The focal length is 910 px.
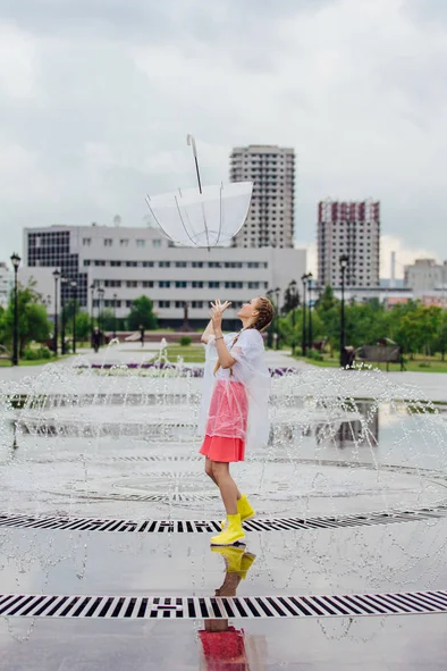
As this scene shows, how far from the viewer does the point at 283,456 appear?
12.2 metres

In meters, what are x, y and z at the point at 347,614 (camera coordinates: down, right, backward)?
(1.54, 0.69, -5.04)

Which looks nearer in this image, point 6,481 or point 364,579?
point 364,579

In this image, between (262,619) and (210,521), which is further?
(210,521)

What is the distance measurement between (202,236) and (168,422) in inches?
377

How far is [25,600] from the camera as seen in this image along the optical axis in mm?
5251

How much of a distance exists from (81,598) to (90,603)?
115mm

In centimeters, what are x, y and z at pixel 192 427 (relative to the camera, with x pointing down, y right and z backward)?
(163, -55, -1620)

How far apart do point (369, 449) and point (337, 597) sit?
306 inches

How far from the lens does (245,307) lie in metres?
6.88

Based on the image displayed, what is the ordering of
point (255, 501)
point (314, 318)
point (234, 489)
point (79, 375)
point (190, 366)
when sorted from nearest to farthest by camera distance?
point (234, 489), point (255, 501), point (79, 375), point (190, 366), point (314, 318)

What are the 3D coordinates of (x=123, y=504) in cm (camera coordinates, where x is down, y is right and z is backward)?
(158, -94, -852)

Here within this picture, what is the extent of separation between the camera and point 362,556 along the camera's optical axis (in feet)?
21.1

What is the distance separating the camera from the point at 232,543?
22.3 feet

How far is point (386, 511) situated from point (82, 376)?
2235 cm

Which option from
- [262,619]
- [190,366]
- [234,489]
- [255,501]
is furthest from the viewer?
[190,366]

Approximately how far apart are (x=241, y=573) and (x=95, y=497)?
10.6 feet

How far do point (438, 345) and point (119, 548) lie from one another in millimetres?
53897

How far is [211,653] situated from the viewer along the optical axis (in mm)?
4352

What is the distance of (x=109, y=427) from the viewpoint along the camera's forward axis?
15892mm

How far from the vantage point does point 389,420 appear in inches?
681

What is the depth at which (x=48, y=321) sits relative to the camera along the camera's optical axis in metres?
55.5

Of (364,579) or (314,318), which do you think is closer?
(364,579)
